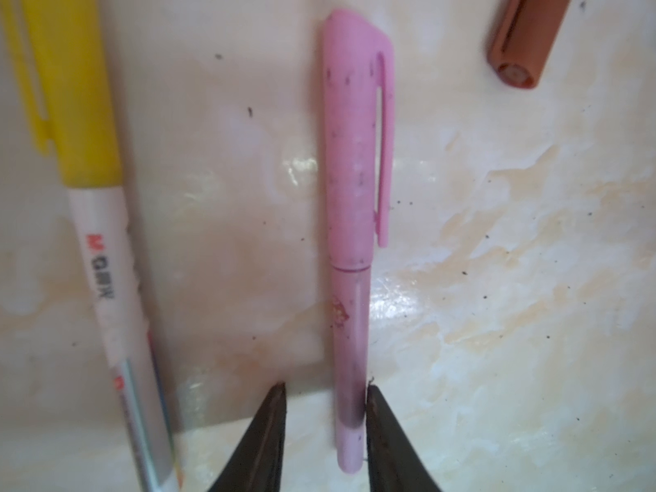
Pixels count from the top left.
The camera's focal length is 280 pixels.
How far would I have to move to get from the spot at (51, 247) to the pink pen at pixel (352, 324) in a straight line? Straight line: 8.1 cm.
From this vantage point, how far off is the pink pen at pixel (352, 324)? The depth is 8.4 cm.
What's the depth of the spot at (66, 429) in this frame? The camera is 8.2 cm from the spot at (66, 429).
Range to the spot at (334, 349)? 9.8 cm.
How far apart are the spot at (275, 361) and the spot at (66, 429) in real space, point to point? roughly 6.3 cm
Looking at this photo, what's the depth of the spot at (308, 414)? Around 10.3 cm.
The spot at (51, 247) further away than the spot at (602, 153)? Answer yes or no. no
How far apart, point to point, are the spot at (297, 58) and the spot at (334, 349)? Around 8.4 cm, point to point.
